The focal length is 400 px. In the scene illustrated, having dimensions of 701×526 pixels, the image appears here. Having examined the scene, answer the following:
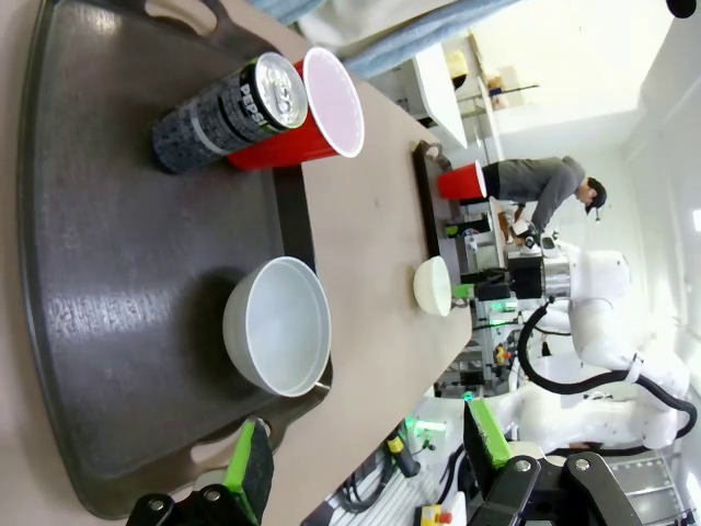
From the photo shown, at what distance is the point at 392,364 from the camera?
0.577m

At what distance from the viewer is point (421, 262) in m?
0.737

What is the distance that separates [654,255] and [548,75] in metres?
2.040

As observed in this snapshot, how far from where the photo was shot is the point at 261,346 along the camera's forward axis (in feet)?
1.074

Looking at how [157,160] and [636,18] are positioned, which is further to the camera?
[636,18]

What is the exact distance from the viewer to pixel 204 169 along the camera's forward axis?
1.019 ft

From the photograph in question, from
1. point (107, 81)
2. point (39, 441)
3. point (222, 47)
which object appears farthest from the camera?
point (222, 47)

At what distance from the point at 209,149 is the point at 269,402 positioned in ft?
0.748

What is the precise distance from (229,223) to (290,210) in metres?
0.074

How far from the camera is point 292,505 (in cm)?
34.5

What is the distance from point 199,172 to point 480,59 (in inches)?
159.53

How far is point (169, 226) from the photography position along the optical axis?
27.8 cm

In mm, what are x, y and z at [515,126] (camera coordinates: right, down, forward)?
(1697, -1418, 3463)

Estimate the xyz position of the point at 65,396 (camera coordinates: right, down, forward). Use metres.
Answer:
(-0.168, 0.075, 0.192)

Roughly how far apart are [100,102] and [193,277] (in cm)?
15.0

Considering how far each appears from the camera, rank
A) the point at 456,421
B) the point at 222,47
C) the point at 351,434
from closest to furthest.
the point at 222,47, the point at 351,434, the point at 456,421

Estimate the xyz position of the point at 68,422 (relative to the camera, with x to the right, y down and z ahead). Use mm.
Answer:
(-167, 92, 190)

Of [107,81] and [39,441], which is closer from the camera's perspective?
[39,441]

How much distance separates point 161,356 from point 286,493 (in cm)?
19.0

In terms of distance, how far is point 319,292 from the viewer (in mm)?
355

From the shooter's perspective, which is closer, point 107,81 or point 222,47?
point 107,81

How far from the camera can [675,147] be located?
240.3cm

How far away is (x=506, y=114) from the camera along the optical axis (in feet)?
11.478
